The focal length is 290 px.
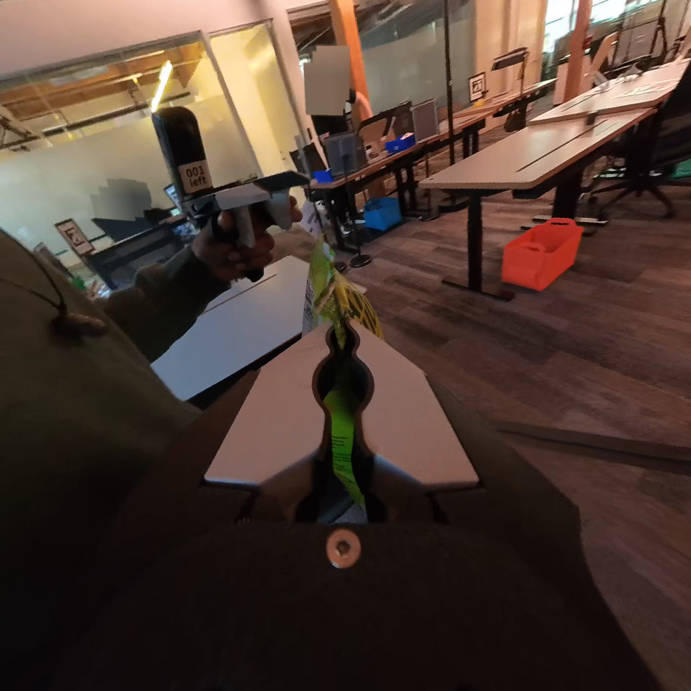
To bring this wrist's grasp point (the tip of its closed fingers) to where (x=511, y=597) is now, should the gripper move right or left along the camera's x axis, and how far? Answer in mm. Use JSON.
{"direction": "right", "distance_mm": 25}

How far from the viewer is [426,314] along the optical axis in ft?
6.92

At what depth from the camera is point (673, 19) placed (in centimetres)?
441.0

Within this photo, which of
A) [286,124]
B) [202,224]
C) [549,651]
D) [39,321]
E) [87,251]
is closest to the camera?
[549,651]

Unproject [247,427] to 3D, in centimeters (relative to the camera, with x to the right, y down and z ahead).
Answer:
(-2.6, 2.1, 7.6)

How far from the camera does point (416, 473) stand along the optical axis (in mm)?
66

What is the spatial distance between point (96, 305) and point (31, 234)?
4.74 m

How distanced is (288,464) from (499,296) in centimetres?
222.8

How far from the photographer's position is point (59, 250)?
353.6 centimetres

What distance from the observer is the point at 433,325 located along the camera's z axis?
2003 mm

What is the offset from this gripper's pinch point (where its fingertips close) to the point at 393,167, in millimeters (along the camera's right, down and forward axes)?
(541, -1980, 3090)

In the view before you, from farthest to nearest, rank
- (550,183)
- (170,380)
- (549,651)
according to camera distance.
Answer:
(550,183) > (170,380) > (549,651)

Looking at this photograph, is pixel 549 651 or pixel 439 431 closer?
pixel 549 651

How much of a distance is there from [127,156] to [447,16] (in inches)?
148.43

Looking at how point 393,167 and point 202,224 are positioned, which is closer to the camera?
point 202,224

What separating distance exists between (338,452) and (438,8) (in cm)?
759.4

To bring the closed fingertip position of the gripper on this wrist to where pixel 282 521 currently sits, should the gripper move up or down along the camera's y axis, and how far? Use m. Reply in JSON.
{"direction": "down", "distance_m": 0.049}

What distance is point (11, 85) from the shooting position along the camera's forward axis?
2908 millimetres

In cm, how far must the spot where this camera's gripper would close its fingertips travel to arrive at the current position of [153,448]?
19.4

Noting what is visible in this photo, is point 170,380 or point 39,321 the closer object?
point 39,321

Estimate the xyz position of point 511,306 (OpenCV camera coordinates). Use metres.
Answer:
(1.102, -0.257, 1.923)

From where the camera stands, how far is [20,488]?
0.14m

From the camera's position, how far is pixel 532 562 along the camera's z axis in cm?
5.1

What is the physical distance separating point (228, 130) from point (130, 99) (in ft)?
3.59

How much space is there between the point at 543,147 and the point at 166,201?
4.26 m

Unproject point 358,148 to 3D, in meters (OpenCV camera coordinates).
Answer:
(0.125, -1.927, 2.835)

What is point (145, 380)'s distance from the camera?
270 millimetres
